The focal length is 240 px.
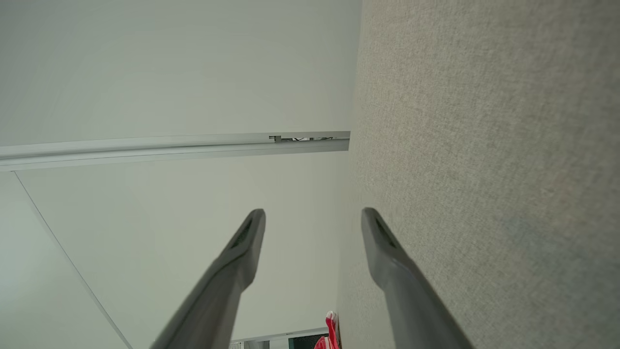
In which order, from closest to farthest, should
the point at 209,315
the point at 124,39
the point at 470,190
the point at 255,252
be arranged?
the point at 209,315 < the point at 255,252 < the point at 470,190 < the point at 124,39

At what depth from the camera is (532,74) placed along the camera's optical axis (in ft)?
0.351

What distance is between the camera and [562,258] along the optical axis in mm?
93

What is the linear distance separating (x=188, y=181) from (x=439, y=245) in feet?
1.753

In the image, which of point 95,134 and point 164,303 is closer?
point 95,134

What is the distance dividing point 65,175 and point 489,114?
2.477 ft

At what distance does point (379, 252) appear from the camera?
80 millimetres

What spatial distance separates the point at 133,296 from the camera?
69.2 cm

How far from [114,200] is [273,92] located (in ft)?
1.486

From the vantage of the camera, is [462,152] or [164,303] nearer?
[462,152]

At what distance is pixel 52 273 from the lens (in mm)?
634

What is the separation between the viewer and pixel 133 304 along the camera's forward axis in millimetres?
704

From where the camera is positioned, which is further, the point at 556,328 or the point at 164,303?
the point at 164,303

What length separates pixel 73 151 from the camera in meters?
0.504

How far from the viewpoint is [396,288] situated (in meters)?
0.071

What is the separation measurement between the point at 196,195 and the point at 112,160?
0.189m

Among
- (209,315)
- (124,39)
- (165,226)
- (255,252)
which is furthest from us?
(165,226)

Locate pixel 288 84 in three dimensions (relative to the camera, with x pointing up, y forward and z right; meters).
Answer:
(0.197, 0.534, -0.042)

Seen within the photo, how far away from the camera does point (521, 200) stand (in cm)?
11.2

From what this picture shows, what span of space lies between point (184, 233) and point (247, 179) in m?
0.217

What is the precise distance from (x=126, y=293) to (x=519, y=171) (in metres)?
0.920

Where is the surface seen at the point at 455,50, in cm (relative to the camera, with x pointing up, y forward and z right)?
(8.3, 15.9, 10.1)

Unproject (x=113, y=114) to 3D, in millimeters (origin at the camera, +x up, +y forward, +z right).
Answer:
(127, 505, -416)
